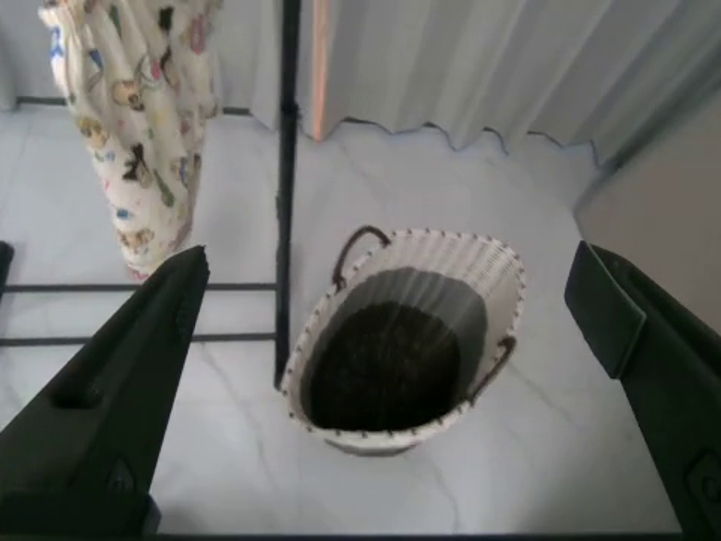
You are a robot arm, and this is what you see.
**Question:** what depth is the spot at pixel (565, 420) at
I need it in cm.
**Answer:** Roughly 128.4 cm

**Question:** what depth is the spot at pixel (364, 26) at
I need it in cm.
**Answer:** Roughly 127.2 cm

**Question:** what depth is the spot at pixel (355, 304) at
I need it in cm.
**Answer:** Roughly 108.1 cm

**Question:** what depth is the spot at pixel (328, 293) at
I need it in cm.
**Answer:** Roughly 84.7 cm

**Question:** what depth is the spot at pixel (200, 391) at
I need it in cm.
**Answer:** Roughly 116.4 cm

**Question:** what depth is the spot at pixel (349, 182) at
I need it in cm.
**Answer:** Roughly 150.6 cm

